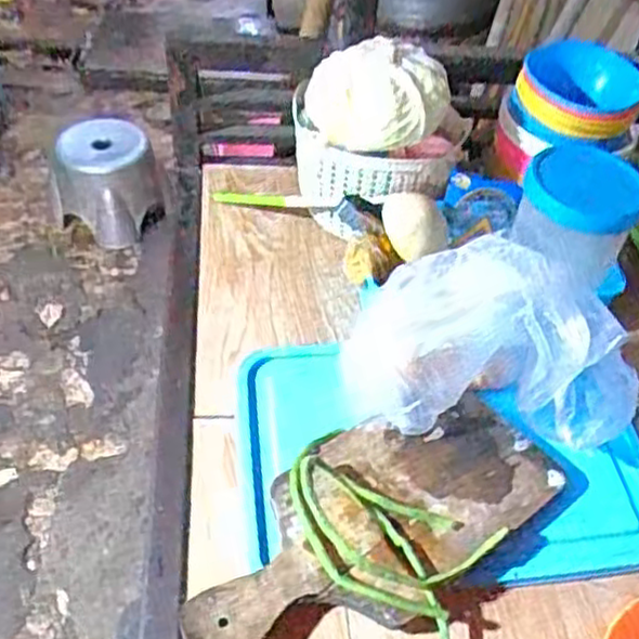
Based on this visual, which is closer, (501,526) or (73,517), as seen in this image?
(501,526)

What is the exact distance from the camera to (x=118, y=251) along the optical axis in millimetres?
1994

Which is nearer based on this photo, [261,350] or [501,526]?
[501,526]

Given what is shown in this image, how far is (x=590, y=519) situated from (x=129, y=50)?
2.10m

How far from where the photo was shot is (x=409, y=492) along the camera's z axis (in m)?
0.67

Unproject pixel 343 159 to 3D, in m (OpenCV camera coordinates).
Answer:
(0.025, -0.163, 0.812)

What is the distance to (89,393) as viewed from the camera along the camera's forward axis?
5.574 ft

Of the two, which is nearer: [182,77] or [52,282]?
[182,77]

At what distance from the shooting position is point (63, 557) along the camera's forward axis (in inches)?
57.65

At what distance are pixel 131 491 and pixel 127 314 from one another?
18.04 inches

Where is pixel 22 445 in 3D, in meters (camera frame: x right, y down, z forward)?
(-0.608, 0.259, 1.634)

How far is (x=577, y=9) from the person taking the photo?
5.231 feet

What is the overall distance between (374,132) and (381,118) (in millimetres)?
18

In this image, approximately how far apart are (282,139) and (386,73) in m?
0.26

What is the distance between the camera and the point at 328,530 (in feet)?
1.99

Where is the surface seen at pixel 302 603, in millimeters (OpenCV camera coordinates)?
(-13, 218, 594)

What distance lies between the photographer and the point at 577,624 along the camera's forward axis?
24.64 inches

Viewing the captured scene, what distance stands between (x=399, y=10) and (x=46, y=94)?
1.07 meters

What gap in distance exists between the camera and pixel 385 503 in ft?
2.13

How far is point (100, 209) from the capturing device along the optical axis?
1986mm

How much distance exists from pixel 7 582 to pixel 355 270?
105.4cm

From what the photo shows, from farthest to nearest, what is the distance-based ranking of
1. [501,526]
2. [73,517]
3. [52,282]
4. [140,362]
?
[52,282] > [140,362] > [73,517] > [501,526]

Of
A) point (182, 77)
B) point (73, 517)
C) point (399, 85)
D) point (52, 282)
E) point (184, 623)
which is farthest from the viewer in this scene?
point (52, 282)
